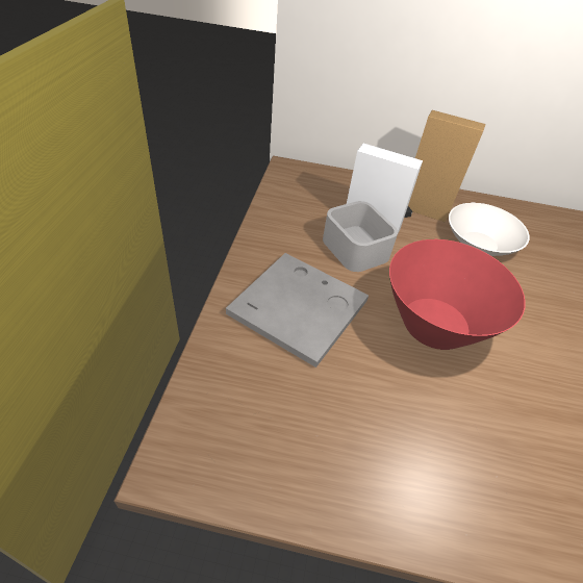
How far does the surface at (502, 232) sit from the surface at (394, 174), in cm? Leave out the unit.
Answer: 30
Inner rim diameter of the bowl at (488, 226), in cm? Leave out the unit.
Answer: 16
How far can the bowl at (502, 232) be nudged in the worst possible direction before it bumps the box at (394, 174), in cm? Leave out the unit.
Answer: 9
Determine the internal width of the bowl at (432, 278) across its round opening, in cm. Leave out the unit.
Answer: 21
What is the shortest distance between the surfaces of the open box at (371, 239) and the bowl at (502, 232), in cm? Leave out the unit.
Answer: 13
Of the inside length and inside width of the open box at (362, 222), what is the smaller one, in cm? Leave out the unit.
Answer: 9
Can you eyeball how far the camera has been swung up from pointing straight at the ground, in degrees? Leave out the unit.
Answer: 44
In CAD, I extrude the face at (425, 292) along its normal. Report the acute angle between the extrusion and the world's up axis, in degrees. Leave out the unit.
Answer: 61
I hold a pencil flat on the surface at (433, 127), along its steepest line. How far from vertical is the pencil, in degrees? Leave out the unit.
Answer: 0
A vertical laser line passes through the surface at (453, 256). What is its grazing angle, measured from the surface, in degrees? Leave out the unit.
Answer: 24
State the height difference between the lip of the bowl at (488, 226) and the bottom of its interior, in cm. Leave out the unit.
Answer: 5
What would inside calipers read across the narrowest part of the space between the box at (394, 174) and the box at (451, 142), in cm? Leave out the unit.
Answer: 8
